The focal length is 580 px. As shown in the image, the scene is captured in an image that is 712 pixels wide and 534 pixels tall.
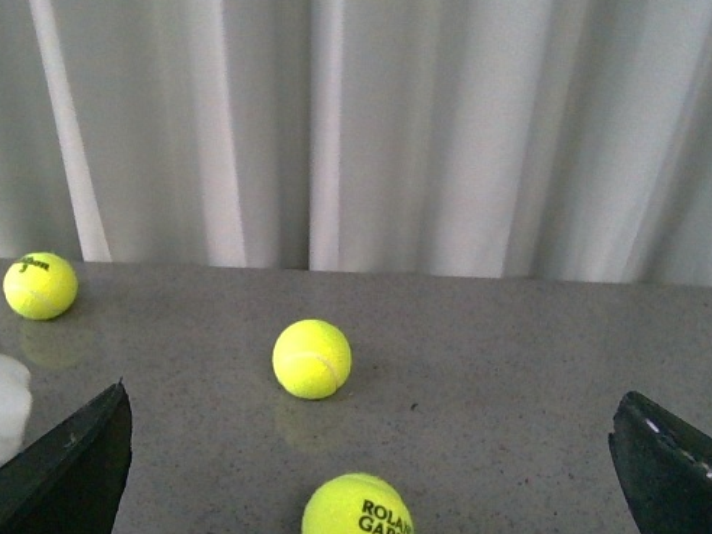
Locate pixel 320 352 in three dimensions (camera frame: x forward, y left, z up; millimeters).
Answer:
(468, 29, -69)

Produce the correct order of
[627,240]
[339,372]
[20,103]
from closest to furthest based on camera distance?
[339,372]
[20,103]
[627,240]

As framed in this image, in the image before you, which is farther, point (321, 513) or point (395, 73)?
point (395, 73)

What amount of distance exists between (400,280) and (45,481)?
0.625 m

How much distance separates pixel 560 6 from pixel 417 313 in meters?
0.334

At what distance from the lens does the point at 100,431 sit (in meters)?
0.083

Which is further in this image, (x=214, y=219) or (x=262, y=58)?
(x=214, y=219)

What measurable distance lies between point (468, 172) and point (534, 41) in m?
0.148

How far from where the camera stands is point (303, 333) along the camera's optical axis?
476 millimetres

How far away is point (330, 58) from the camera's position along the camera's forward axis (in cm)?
56.7

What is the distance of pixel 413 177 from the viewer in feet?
2.226

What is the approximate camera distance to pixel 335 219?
65.7cm

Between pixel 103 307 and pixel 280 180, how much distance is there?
243 mm

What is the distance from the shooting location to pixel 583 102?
64.4 cm

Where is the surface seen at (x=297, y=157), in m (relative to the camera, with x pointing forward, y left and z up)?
(0.662, 0.068, 0.126)

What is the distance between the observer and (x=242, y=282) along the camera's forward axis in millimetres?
666

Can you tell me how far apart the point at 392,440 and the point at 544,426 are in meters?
0.130

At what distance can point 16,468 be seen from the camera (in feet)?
0.238

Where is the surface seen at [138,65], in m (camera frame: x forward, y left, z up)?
(0.596, 0.231, 0.213)

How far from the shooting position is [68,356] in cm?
52.9

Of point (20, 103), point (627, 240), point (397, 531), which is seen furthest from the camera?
point (627, 240)

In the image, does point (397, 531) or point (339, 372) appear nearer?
point (397, 531)

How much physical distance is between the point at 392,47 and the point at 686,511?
22.07 inches
